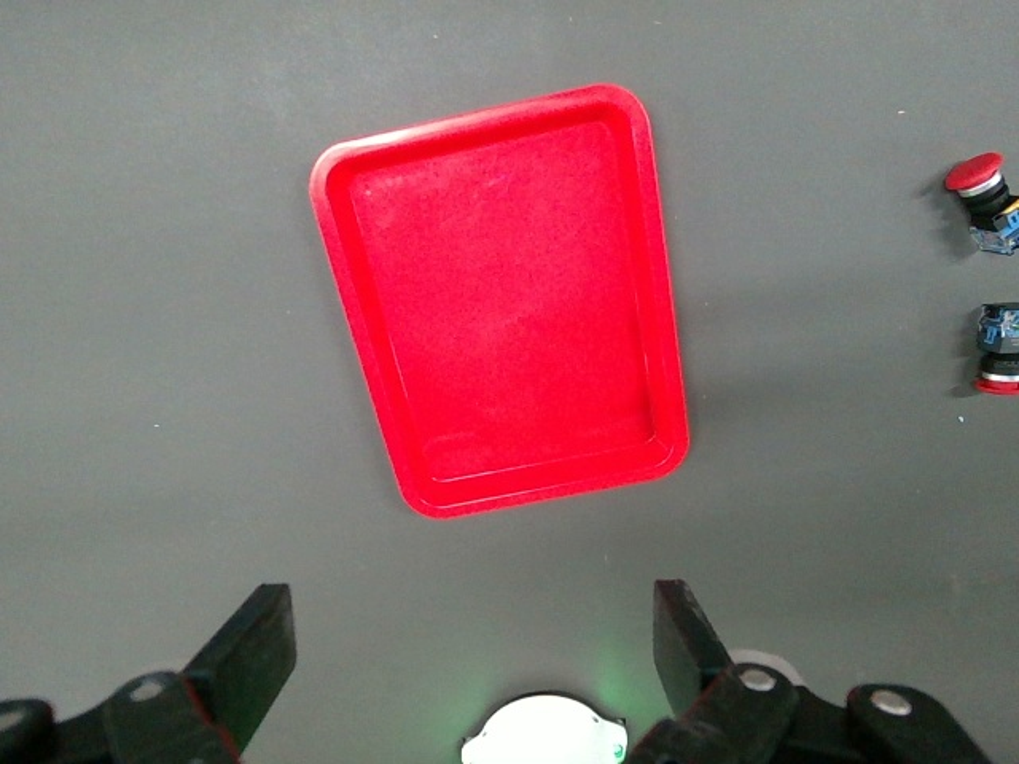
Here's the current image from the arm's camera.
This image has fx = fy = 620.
Q: To pick up the red plastic tray at <494, 237>, how wide is it across?
A: approximately 264 mm
Q: Could you work out the distance between the red plastic tray at <494, 237> and the red-capped button at <975, 171>?
A: approximately 381 mm
Q: For this image, determine the depth of the red plastic tray at <494, 237>.
A: approximately 511 mm
Q: What's the depth to the red-capped button at <975, 171>?
A: approximately 479 mm
